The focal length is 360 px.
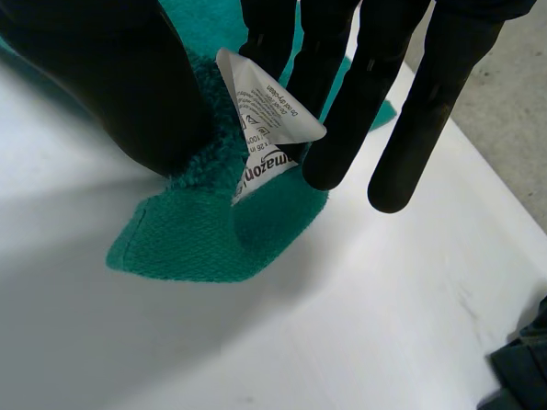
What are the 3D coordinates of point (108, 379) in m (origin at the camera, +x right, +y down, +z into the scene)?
(-0.049, 0.052, 0.109)

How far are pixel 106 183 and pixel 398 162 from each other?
0.353 ft

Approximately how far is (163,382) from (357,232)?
145 millimetres

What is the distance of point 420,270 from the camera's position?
0.795ft

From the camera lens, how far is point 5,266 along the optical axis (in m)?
0.109

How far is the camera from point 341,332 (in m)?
0.170

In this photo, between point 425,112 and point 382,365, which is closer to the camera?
point 425,112

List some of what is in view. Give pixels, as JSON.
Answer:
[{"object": "white label", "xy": [266, 121]}]

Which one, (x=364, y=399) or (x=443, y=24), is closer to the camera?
(x=443, y=24)

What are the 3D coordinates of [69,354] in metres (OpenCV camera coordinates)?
(-0.060, 0.044, 0.107)

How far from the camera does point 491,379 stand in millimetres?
220

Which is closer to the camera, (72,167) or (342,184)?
(72,167)

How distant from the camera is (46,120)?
0.458 feet

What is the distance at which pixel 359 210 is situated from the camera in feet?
0.786

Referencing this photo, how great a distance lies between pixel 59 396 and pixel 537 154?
62.8 cm

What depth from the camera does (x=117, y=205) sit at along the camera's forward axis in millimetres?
138

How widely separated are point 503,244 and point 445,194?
90mm

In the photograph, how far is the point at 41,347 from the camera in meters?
0.104
